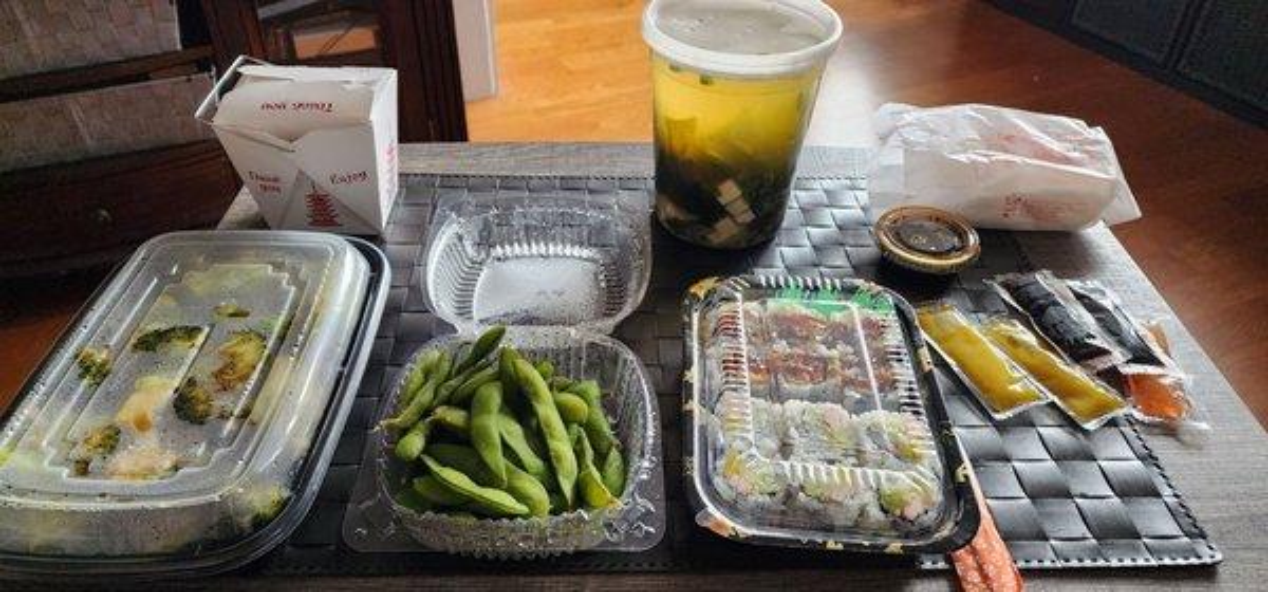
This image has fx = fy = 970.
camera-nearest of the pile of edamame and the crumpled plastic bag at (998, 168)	the pile of edamame
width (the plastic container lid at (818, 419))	0.13m
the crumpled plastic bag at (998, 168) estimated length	0.16m
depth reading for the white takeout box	0.55m
